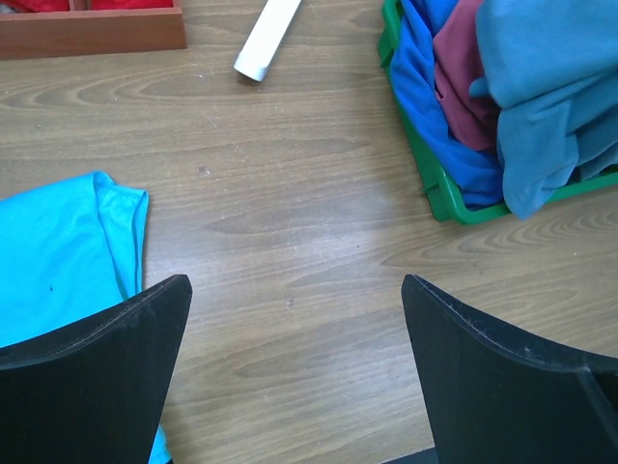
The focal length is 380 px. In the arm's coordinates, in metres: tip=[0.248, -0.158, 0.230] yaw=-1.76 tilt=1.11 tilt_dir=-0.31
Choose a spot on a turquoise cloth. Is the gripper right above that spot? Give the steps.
Turquoise cloth: at (48, 251)
Spot straight below the gripper: (253, 306)
Gap right in the image ≈ -0.168 m
Gap up in the image ≈ 0.041 m
Image right, in the arm's axes = (cos(yaw), sin(yaw)) = (cos(-1.76), sin(-1.76)) = (-0.188, -0.982)
Image up, in the arm's axes = (-sin(yaw), cos(yaw)) = (0.982, -0.188)
Move = gap right × image right + gap up × image up = -0.168 × (-0.188, -0.982) + 0.041 × (0.982, -0.188) = (0.072, 0.157) m
Goal = tip + move = (0.248, -0.158) + (0.072, 0.157) = (0.320, -0.001) m
Distance to move = √(0.072² + 0.157²) = 0.173 m
Lined up (within 0.02 m)? 0.173 ≥ 0.02, so no
